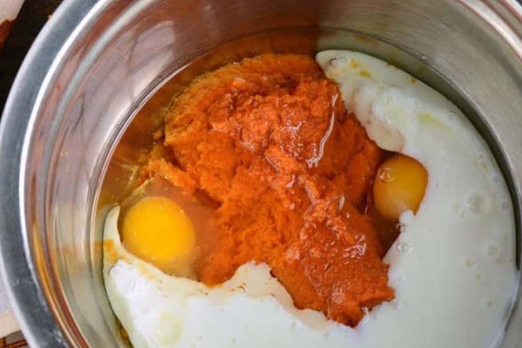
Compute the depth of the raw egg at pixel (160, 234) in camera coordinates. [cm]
approximately 51.5cm
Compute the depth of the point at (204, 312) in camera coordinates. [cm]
approximately 50.0cm
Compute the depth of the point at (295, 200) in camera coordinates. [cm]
approximately 51.3cm
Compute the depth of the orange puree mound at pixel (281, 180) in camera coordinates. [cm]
approximately 51.5cm
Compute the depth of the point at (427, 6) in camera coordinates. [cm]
approximately 49.1cm
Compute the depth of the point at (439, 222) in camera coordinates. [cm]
approximately 50.4cm
